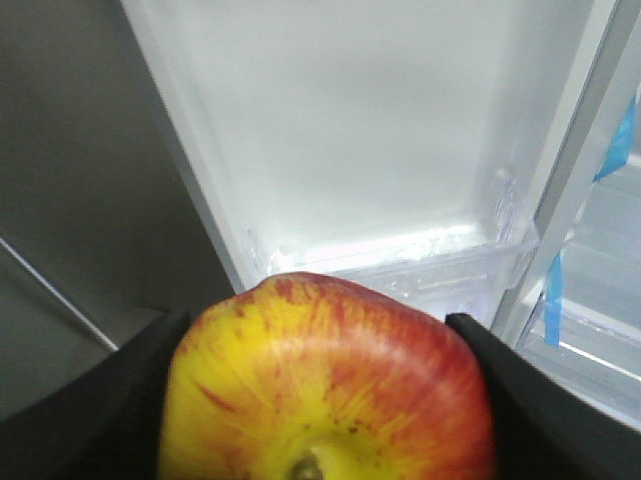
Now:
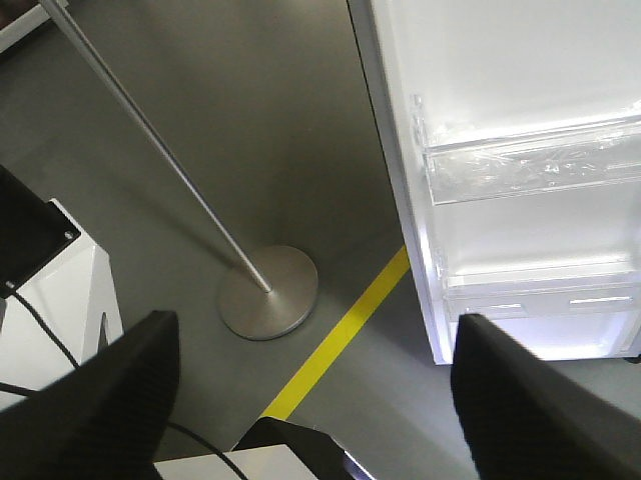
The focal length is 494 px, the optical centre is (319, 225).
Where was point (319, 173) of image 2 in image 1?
[185, 228]
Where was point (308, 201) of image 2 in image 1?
[174, 259]
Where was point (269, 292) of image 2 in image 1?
hidden
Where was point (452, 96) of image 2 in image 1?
[283, 226]
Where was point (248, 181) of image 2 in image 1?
[108, 238]
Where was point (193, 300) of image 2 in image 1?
[45, 378]
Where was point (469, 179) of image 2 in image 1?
hidden
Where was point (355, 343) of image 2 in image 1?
hidden
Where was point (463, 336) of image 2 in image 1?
on the gripper
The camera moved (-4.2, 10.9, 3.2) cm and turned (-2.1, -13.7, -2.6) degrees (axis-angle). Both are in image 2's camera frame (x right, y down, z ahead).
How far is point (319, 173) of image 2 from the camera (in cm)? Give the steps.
Same point in image 1: (185, 228)
Lens distortion: small
Corrected for the turn = (185, 228) rotated by (2.1, 13.7, 2.6) degrees = (307, 207)
Parallax in y = 207 - 173 = 34 px
Pixels from centre = 207 - 225 = -18 px
Depth = (focal length × move down - pixels from centre × move ahead) / parallax = (494 × 10.9 - (-18) × 3.2) / 34 = (5384.6 - (-57.6)) / 34 = 5442.2 / 34 = 160.1 cm
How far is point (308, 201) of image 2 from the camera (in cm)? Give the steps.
Same point in image 1: (174, 259)
Lens distortion: small
Corrected for the turn = (174, 259) rotated by (2.1, 13.7, 2.6) degrees = (295, 236)
Parallax in y = 236 - 201 = 35 px
Pixels from centre = 236 - 225 = 11 px
Depth = (focal length × move down - pixels from centre × move ahead) / parallax = (494 × 10.9 - 11 × 3.2) / 35 = (5384.6 - 35.2) / 35 = 5349.4 / 35 = 152.8 cm
